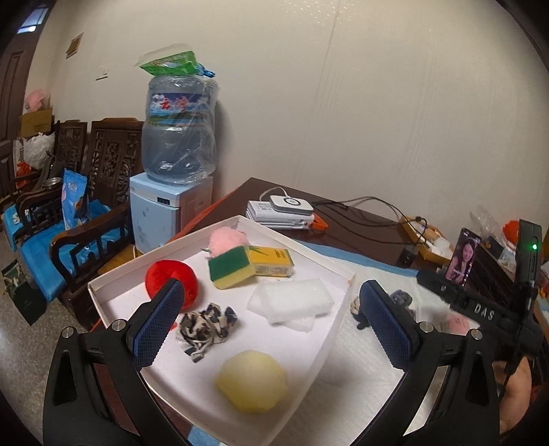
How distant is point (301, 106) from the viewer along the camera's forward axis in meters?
0.69

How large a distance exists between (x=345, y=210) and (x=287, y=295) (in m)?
0.54

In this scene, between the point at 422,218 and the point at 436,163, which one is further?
the point at 422,218

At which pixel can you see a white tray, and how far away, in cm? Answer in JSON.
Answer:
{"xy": [337, 271], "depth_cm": 33.6}

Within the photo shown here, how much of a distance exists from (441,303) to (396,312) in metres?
0.45

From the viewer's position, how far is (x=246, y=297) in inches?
11.20

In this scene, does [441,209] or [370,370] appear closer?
[370,370]

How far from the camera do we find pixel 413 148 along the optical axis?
0.65 metres

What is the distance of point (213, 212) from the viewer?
0.49 m

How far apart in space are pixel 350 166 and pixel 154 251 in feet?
2.34

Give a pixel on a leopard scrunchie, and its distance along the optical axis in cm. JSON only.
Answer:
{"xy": [206, 324], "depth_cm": 17.7}

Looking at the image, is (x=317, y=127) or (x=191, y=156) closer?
(x=191, y=156)

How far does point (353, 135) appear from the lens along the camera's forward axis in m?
0.69

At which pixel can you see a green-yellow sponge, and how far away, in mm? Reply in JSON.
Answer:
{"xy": [230, 268], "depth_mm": 276}

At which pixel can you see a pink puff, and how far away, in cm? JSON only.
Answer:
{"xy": [223, 240], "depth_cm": 32.1}

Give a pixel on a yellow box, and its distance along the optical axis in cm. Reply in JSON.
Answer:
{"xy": [273, 262], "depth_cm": 32.2}

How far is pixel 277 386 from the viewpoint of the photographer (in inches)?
6.05

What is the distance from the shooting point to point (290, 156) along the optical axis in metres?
0.78

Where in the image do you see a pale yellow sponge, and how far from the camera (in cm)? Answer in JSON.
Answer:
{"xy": [252, 384], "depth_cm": 15.1}

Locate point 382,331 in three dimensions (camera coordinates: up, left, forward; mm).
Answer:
(-48, -49, 76)

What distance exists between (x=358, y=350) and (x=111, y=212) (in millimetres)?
941

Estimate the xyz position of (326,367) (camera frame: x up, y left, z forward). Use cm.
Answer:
(-17.2, -6.5, 20.6)

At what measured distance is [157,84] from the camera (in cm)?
49.0
